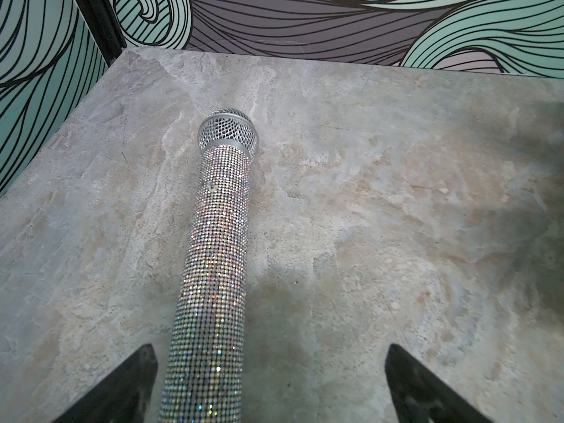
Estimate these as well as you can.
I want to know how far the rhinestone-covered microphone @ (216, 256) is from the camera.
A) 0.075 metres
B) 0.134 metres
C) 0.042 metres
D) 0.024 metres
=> B
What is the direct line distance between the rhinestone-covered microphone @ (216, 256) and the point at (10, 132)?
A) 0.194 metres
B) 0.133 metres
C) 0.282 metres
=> C
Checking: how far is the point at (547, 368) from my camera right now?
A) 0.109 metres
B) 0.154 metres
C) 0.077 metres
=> B
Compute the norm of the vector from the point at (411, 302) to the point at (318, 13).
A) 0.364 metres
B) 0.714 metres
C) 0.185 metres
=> A
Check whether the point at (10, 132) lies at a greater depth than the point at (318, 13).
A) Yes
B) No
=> B
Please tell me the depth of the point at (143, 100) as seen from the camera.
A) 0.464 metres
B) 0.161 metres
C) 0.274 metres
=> C
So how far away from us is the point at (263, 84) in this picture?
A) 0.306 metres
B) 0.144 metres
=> A
